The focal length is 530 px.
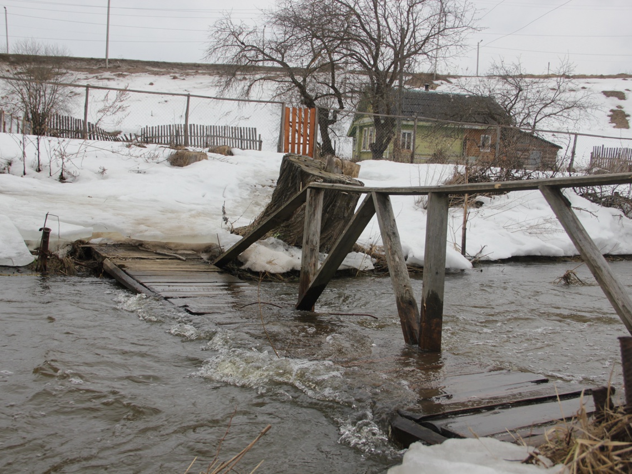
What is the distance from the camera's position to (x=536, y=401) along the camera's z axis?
2541 mm

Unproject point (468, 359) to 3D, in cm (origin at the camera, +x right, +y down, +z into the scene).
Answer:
(100, 80, 345)

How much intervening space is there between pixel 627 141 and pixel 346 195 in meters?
33.3

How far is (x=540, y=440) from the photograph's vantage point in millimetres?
1871

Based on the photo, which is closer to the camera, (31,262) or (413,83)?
(31,262)

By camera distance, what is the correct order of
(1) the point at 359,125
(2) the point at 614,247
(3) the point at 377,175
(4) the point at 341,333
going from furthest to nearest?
(1) the point at 359,125, (3) the point at 377,175, (2) the point at 614,247, (4) the point at 341,333

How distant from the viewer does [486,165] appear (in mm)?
12337

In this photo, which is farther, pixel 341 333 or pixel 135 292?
pixel 135 292

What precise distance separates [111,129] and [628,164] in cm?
2560

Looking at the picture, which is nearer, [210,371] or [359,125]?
[210,371]

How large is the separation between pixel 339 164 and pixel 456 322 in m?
8.15

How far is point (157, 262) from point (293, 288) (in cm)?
165

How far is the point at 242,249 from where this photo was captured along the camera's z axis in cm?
626

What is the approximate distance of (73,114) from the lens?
31868 millimetres

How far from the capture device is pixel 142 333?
391 cm

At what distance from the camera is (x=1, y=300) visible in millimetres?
4547

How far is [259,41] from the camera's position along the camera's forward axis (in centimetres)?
2335

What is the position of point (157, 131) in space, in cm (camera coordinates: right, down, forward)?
(-584, -390, 1951)

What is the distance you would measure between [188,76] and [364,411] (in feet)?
163

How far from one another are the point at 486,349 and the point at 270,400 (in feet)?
6.61

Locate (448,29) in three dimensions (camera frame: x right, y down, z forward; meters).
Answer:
(5.73, -9.00, 22.88)

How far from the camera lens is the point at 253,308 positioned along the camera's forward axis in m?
4.67

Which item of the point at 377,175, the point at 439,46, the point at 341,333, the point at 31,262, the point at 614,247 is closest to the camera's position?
the point at 341,333
